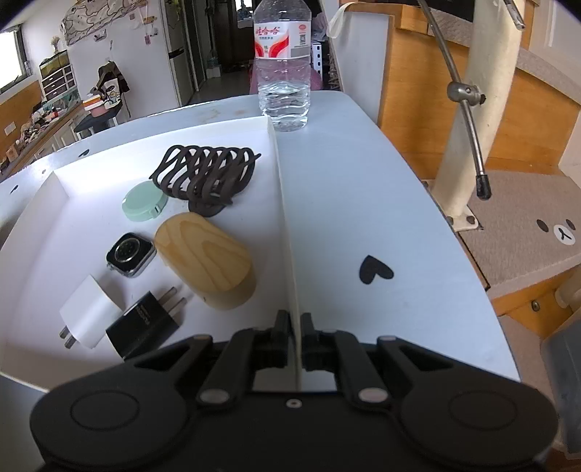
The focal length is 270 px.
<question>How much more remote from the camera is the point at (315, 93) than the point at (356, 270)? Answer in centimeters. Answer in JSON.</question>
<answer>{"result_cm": 25.1}</answer>
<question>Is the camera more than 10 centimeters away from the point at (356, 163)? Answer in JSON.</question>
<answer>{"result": true}</answer>
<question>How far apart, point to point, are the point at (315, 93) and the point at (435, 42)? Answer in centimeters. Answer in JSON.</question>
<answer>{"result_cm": 25.5}</answer>
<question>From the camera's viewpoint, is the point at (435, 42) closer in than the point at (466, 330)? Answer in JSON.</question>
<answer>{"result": false}</answer>
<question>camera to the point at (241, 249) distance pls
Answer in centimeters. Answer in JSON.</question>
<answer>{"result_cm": 17.8}</answer>
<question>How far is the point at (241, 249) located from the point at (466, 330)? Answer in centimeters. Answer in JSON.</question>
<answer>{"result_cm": 16.9}</answer>
